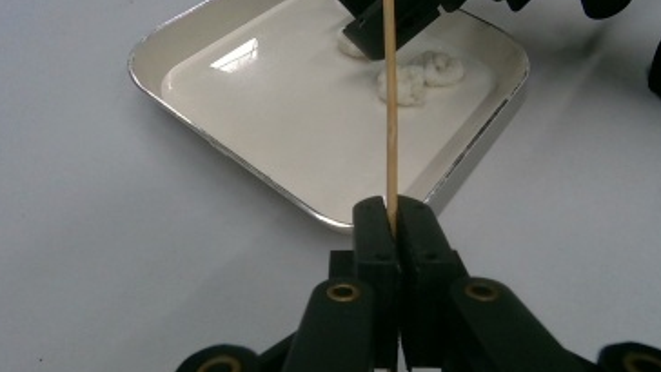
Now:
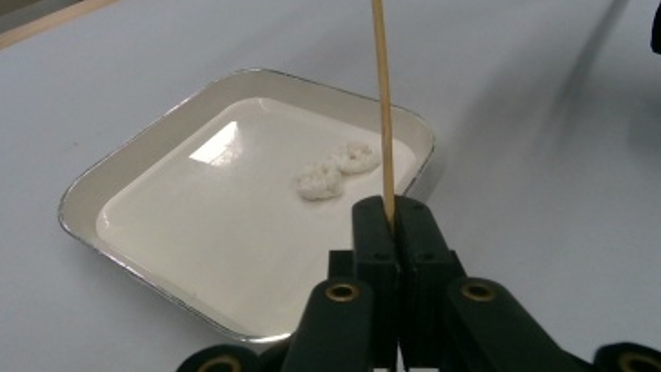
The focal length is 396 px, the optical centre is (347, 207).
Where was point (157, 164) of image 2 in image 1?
[225, 37]
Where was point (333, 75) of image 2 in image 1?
out of view
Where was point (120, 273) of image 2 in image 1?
[189, 141]
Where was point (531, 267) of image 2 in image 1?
[607, 209]
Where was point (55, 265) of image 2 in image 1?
[119, 122]
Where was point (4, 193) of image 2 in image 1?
[57, 38]
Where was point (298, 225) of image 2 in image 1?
[377, 127]
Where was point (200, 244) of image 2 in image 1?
[274, 127]
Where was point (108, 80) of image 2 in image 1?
out of view
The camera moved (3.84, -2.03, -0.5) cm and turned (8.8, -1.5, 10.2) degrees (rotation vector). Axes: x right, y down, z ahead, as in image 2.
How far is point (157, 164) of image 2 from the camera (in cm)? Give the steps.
Match in image 1: (225, 37)
Lens distortion: small
Corrected for the turn = (225, 37) rotated by (-8.8, 1.5, -10.2) degrees = (220, 127)
Shift in x = 220 - 157 = 63 px
Pixels from centre = 220 - 347 = -127 px
Depth = (focal length · move right - pixels from centre · move ahead) / shift = (396 · 3.84 - (-127) · (-0.5)) / 63 = (1520.64 - 63.5) / 63 = 1457.14 / 63 = 23.1 cm
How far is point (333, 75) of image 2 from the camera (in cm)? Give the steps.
Match in image 1: out of view, so can't triangulate
Depth by eye ≈ 28.6 cm
